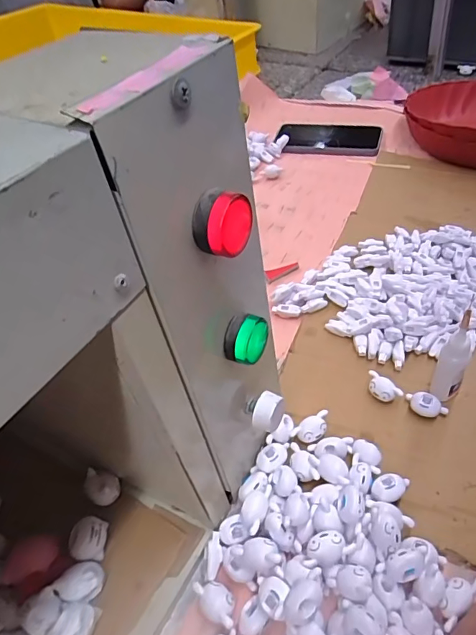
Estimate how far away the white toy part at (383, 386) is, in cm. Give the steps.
Edge pixels: (368, 374), (403, 393)
Real span ≈ 3.4 cm
Apparent span = √((403 - 368)² + (393 - 374)²) = 40 px
Focal length ≈ 450 px
Depth = focal length · real span / apparent span = 450 · 3.4 / 40 = 38.2 cm
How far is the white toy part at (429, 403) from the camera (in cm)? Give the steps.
Edge pixels: (410, 408), (448, 408)
Real span ≈ 3.1 cm
Apparent span = 448 - 410 = 38 px
Depth = focal length · real span / apparent span = 450 · 3.1 / 38 = 36.7 cm
